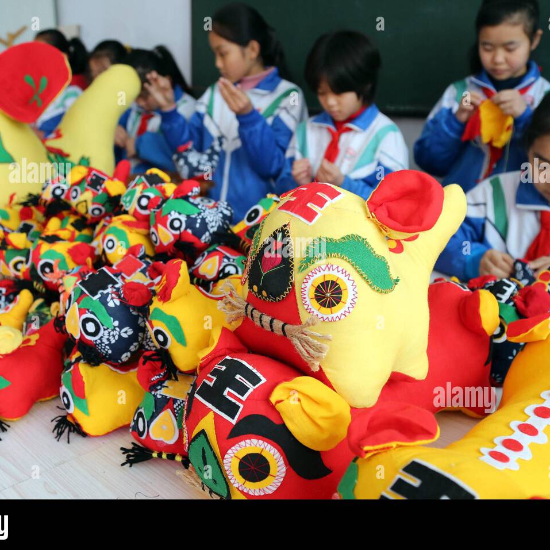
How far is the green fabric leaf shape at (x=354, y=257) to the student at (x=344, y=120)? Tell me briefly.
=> Straight line: 0.989 m.
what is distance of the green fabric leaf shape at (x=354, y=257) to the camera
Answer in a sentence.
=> The camera is 0.895 m from the green fabric leaf shape at (x=354, y=257).
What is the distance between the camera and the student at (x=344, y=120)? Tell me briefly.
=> Depth: 1.815 m.
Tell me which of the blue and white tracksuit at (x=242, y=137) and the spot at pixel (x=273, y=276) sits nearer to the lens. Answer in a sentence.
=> That's the spot at pixel (x=273, y=276).
